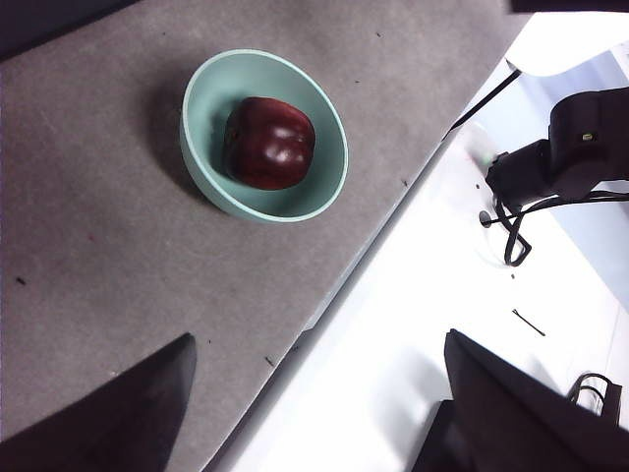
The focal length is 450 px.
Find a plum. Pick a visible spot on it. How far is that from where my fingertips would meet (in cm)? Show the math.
Where the fingertips would meet: at (325, 343), depth ≈ 12.3 cm
Plum: at (270, 145), depth ≈ 29.0 cm
Ahead = object depth - fingertip depth = 29.0 - 12.3 = 16.7 cm
Right of the fingertips ≈ -3.4 cm
Down from the fingertips ≈ -8.9 cm
Distance = √(ahead² + right² + down²) = √(16.7² + (-3.4)² + (-8.9)²) = 19.2 cm
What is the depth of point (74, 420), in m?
0.079
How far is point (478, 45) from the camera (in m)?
0.566
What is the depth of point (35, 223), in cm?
25.7
